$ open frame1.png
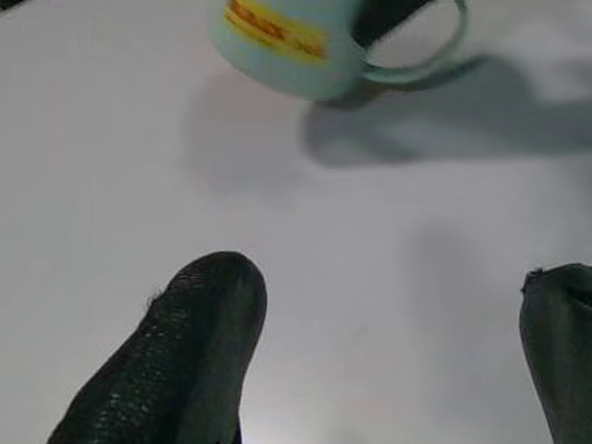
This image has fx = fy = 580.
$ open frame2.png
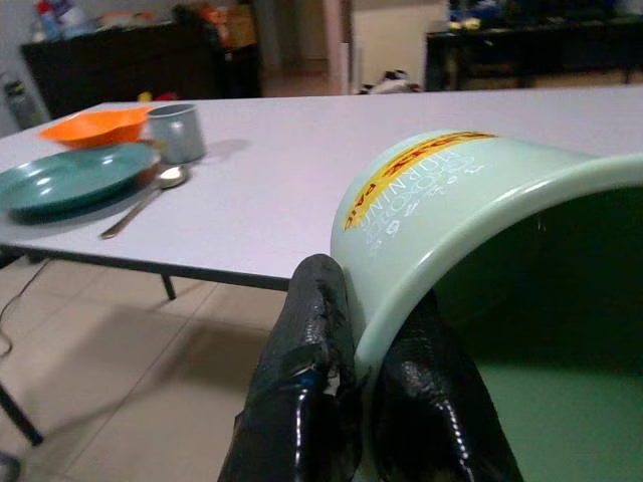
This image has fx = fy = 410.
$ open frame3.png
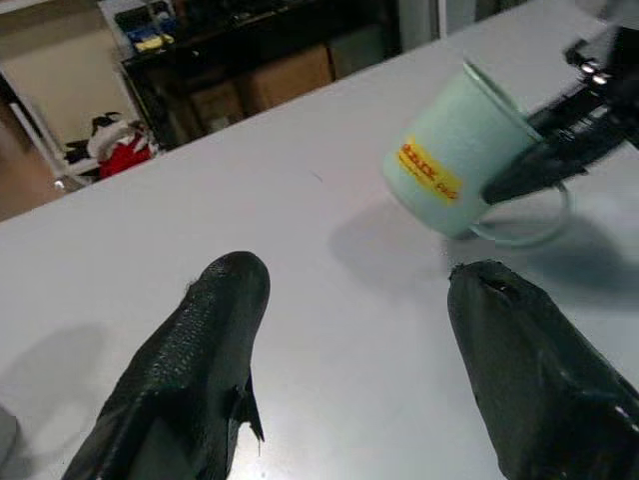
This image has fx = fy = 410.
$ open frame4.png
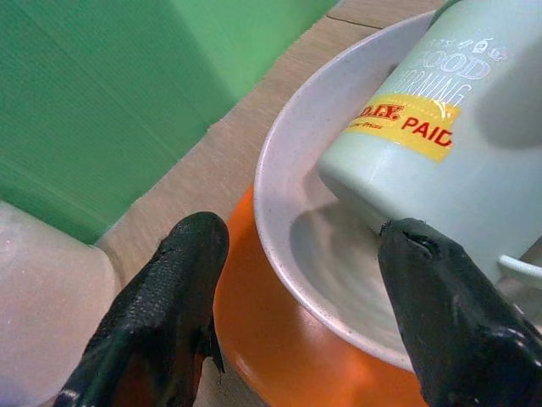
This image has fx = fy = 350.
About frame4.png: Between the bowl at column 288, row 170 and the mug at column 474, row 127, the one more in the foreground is the mug.
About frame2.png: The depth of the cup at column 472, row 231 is six centimetres.
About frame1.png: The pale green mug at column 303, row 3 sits twenty-three centimetres from the camera.
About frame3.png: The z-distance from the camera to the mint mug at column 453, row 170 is twenty-five centimetres.
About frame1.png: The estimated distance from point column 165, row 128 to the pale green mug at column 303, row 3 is fourteen centimetres.
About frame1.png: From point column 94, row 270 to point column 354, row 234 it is thirteen centimetres.
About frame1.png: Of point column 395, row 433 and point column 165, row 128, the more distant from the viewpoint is point column 165, row 128.
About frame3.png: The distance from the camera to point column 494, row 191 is twenty-five centimetres.
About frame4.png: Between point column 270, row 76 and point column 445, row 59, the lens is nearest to point column 445, row 59.
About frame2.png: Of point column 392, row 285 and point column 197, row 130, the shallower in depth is point column 392, row 285.
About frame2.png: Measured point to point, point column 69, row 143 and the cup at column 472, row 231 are seventy centimetres apart.
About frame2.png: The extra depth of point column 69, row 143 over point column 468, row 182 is fifty-four centimetres.
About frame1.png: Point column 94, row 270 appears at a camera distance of twenty-eight centimetres.
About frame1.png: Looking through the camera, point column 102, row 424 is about six centimetres away.
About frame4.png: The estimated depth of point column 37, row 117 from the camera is twenty-three centimetres.
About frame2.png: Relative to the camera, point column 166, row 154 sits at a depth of fifty-nine centimetres.
